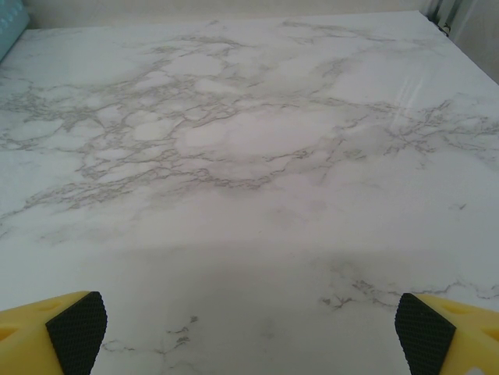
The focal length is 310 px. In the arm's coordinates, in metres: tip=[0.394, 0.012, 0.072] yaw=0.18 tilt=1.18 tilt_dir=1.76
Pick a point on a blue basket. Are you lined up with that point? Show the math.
Blue basket: at (14, 19)
Where the gripper would land if lowered vertically: (253, 357)
Offset right in the image ≈ -0.259 m
Offset up in the image ≈ 0.321 m
Image right, in the arm's axes = (cos(yaw), sin(yaw)) = (cos(0.18), sin(0.18)) = (0.984, 0.179)
Image up, in the arm's axes = (-sin(yaw), cos(yaw)) = (-0.179, 0.984)
Move = offset right · image right + offset up · image up = -0.259 · (0.984, 0.179) + 0.321 · (-0.179, 0.984) = (-0.312, 0.270) m
Goal = tip + move = (0.394, 0.012) + (-0.312, 0.270) = (0.082, 0.282) m
Distance to move = √((-0.312)² + 0.270²) = 0.413 m
Lined up (within 0.02 m)? 0.413 ≥ 0.02, so no
